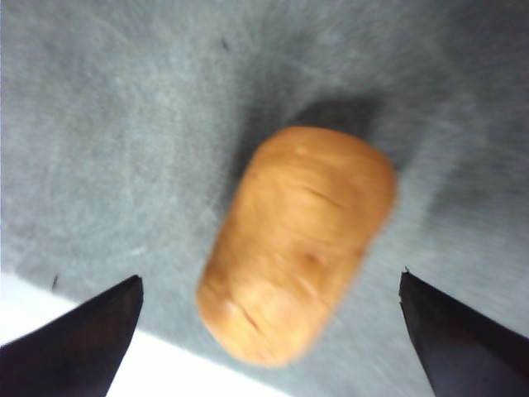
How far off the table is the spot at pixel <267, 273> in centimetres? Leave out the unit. 5.1
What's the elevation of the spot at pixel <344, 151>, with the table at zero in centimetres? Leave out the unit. 3.8
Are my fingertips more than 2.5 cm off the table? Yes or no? Yes
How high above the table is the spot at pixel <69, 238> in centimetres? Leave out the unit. 0.0
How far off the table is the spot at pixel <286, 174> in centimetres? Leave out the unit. 4.4
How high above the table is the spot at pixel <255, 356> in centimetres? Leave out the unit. 4.9
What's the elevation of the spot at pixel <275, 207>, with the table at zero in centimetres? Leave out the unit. 4.7
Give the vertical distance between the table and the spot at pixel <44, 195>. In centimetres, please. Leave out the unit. 0.0
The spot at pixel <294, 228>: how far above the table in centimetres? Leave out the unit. 4.8
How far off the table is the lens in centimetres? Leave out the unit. 14.6
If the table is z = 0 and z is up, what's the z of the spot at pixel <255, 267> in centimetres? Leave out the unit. 5.0
